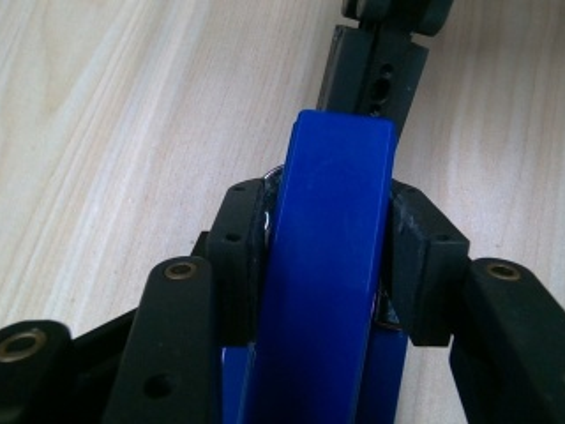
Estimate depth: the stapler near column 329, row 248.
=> I'd estimate 7.3 centimeters.
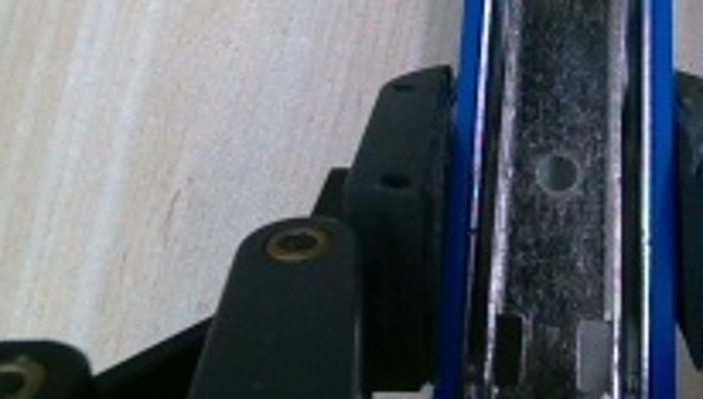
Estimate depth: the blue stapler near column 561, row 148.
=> I'd estimate 8.4 centimeters.
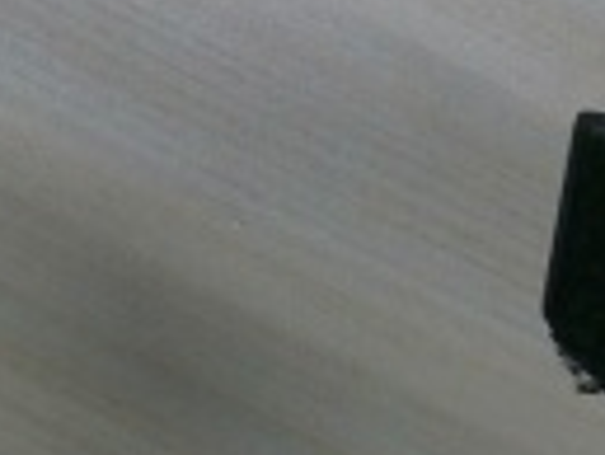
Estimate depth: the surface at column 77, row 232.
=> I'd estimate 14.4 centimeters.
